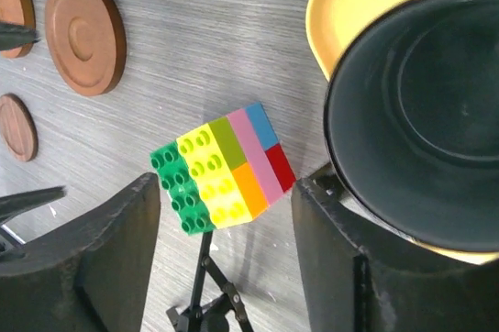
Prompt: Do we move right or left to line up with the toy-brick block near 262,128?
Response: right

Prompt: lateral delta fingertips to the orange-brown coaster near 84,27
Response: left by 13.1cm

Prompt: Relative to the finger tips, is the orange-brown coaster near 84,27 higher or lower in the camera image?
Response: higher

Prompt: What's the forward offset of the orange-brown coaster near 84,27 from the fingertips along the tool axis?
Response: approx. 22.5cm

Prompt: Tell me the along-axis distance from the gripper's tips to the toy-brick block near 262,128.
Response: approx. 9.6cm

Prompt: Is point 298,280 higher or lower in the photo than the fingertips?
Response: lower

